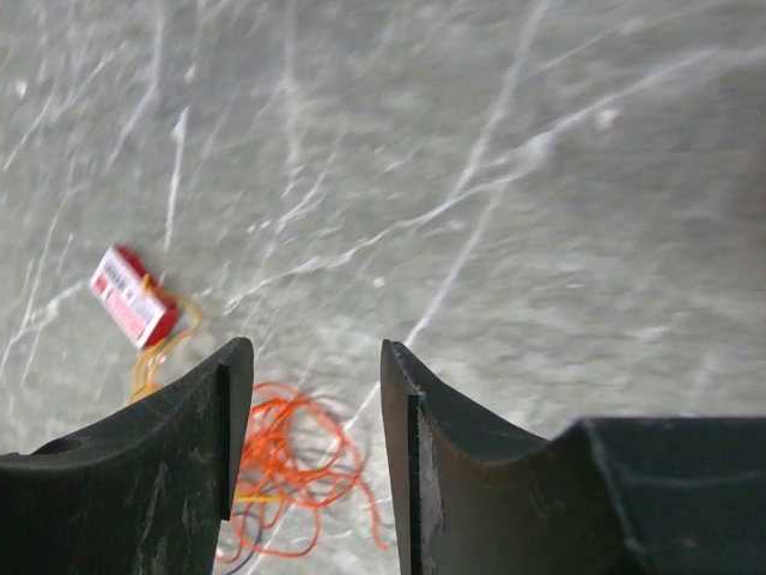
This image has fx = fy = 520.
Edge to edge, the small red-and-white box spans 4 centimetres.
At full length, the small red-and-white box measures close to 7 centimetres.
